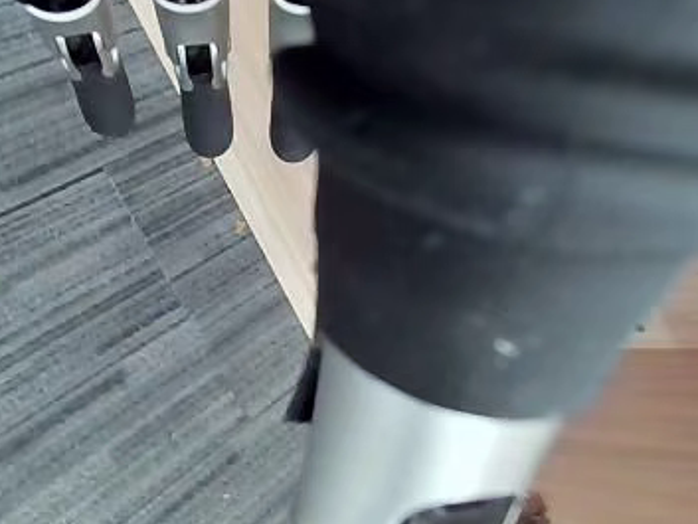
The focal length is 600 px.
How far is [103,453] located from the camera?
0.557 m

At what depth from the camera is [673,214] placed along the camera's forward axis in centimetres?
4.9

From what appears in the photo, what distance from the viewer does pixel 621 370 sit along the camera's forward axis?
2.448 ft

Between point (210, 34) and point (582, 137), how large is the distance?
0.467ft

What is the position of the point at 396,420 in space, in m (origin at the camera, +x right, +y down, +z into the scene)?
(0.004, 0.014, 0.055)

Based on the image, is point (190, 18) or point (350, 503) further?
point (190, 18)

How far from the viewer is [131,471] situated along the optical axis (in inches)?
22.46

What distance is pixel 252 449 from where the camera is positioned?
65.4 centimetres

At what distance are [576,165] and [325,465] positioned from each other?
39 mm

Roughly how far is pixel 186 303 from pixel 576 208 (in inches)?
24.25

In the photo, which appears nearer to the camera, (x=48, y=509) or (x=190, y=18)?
(x=190, y=18)

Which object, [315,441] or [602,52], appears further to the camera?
[315,441]

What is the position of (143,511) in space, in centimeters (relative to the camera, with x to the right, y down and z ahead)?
(-20.6, 24.9, 57.2)

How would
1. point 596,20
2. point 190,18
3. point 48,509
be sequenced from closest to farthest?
1. point 596,20
2. point 190,18
3. point 48,509

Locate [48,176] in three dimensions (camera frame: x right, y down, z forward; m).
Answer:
(-0.299, -0.084, 0.558)

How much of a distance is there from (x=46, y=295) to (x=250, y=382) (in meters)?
0.240

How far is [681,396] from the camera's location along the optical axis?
2.184ft

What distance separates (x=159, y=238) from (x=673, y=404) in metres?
0.561

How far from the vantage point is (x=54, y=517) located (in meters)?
0.523

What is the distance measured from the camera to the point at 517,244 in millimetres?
46

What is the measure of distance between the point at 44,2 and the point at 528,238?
0.398ft

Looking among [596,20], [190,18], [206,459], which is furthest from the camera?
[206,459]

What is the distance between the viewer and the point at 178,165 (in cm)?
64.4
